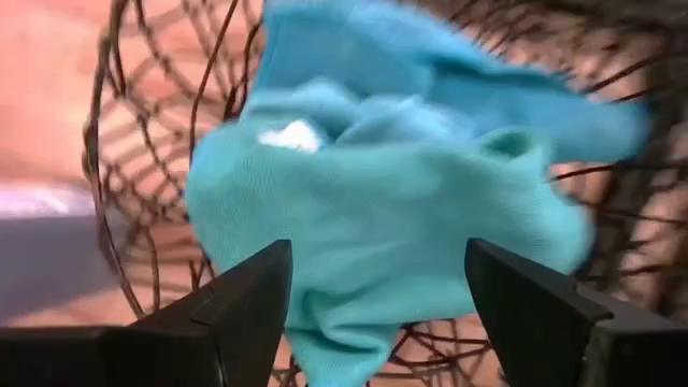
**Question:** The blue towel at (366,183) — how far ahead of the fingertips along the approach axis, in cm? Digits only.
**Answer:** 5.7

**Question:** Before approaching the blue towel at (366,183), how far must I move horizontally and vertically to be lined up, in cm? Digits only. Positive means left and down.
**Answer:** (0.3, -0.4)

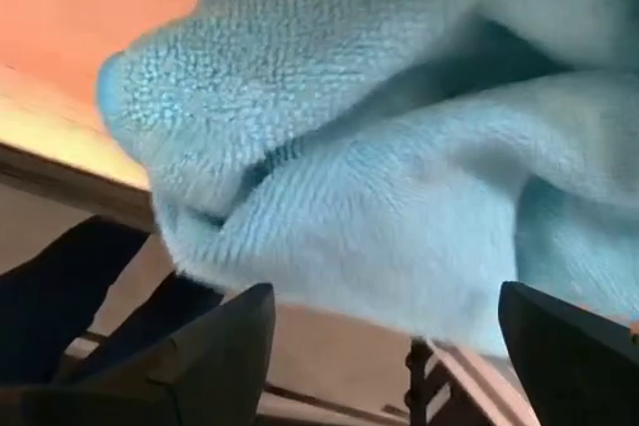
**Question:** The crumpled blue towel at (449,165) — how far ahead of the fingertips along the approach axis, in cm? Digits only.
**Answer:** 1.6

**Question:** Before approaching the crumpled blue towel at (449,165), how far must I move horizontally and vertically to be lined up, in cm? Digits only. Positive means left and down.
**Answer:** (-1.6, -3.3)

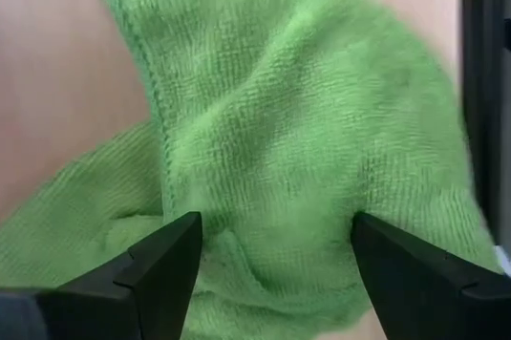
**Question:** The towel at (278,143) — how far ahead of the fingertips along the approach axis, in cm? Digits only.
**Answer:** 1.9

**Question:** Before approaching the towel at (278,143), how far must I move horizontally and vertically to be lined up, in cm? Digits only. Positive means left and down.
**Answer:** (0.0, -2.6)

